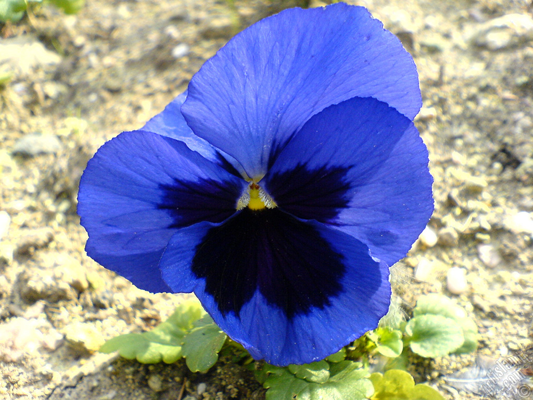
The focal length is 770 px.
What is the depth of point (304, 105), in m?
0.130
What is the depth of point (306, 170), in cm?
13.3
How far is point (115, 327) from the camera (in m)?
0.192
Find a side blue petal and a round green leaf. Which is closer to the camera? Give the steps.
Side blue petal: at (296, 78), depth ≈ 12.8 cm
Round green leaf: at (434, 335), depth ≈ 16.5 cm
Comparison: 12.8 < 16.5
Closer: side blue petal
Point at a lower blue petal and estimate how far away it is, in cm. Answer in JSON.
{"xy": [279, 283], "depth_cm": 13.6}
